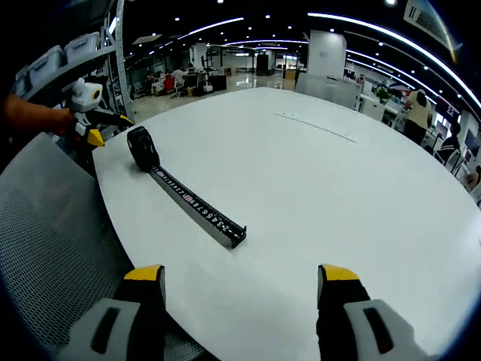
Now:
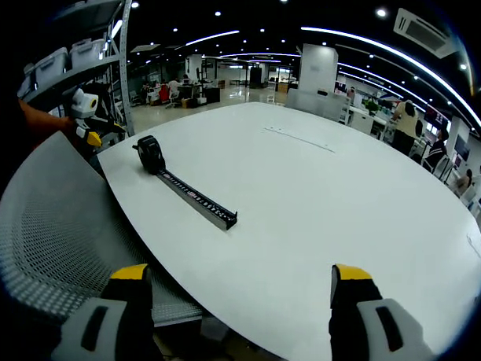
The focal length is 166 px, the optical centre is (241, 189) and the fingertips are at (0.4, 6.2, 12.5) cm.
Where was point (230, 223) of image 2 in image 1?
[237, 241]
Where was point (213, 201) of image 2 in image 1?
[214, 209]
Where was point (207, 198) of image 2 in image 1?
[207, 204]
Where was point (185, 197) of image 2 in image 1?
[181, 201]
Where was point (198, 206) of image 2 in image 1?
[195, 215]
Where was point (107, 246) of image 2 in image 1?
[94, 264]
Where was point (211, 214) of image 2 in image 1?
[211, 226]
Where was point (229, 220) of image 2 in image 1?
[236, 237]
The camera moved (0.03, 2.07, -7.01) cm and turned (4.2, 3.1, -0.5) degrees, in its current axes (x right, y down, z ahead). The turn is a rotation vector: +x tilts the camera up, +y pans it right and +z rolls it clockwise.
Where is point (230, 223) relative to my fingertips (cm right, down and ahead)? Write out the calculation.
Same point in image 1: (237, 241)
Lens distortion: small
Without the rotation = (237, 241) rotated by (-4.2, -3.1, 0.5) degrees = (227, 255)
Shift in y = 255 - 223 = 32 px
Pixels from centre = 255 - 189 = 66 px
Depth = (focal length × move down - pixels from centre × move ahead) / shift = (166 × 2.07 - 66 × (-7.01)) / 32 = (343.62 - (-462.66)) / 32 = 806.28 / 32 = 25.2 cm
Right of the camera = (x - centre x) × depth / focal length = (230 - 241) × 25.2 / 166 = -1.7 cm
Down from the camera = (y - centre y) × depth / focal length = (223 - 189) × 25.2 / 166 = 5.2 cm
From the fingertips = (right, down, depth) - fingertips = (-1.7, 5.2, 25.2) - (0.4, 6.2, 12.5) = (-2.1, -1.0, 12.7) cm
Would closing now pinch that exact spot? no
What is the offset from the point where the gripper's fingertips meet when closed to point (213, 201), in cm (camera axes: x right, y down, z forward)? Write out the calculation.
Same point in image 1: (214, 209)
Lens distortion: small
Without the rotation = (214, 209) rotated by (-4.2, -3.1, 0.5) degrees = (204, 221)
Shift in y = 221 - 201 = 20 px
Pixels from centre = 221 - 189 = 32 px
Depth = (focal length × move down - pixels from centre × move ahead) / shift = (166 × 2.07 - 32 × (-7.01)) / 20 = (343.62 - (-224.32)) / 20 = 567.94 / 20 = 28.4 cm
Right of the camera = (x - centre x) × depth / focal length = (213 - 241) × 28.4 / 166 = -4.8 cm
Down from the camera = (y - centre y) × depth / focal length = (201 - 189) × 28.4 / 166 = 2.1 cm
From the fingertips = (right, down, depth) - fingertips = (-4.8, 2.1, 28.4) - (0.4, 6.2, 12.5) = (-5.2, -4.1, 15.9) cm
Would closing now pinch that exact spot? no
